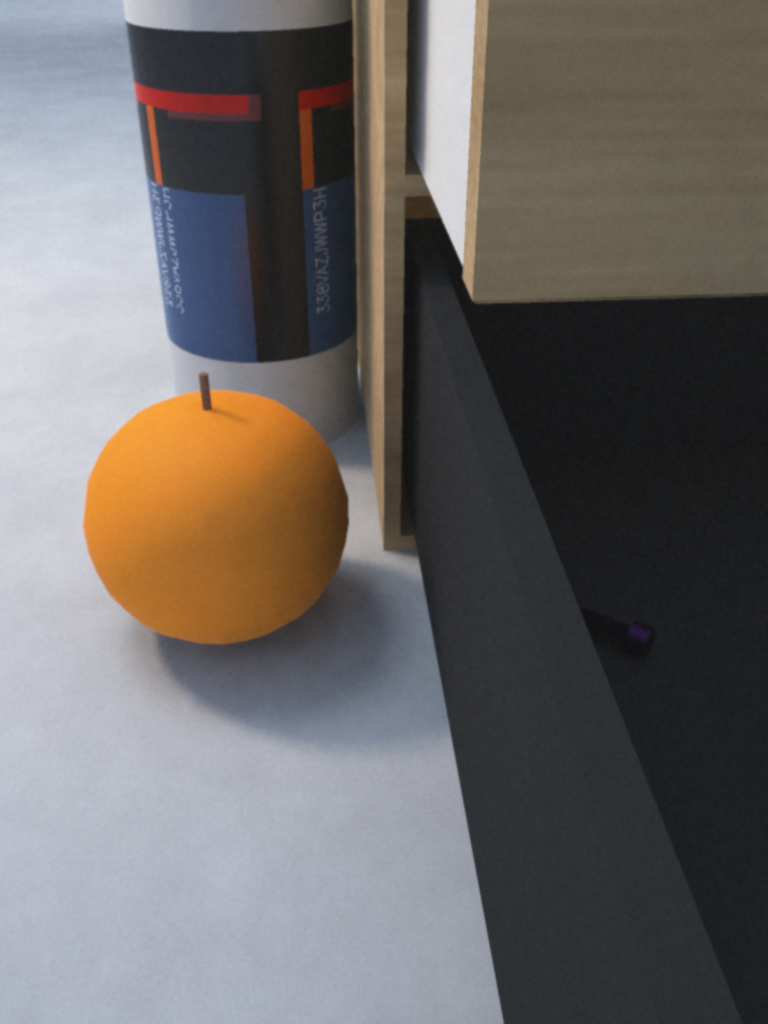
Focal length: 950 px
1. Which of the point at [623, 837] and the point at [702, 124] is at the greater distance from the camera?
Probably the point at [702, 124].
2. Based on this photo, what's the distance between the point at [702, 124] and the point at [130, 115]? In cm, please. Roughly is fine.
Best guess: 89cm.
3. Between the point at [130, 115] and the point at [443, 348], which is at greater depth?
The point at [130, 115] is the farther one.
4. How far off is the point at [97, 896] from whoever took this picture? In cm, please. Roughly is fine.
It's 21cm away.
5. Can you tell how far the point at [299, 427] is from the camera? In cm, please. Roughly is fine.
I'd say 26cm.
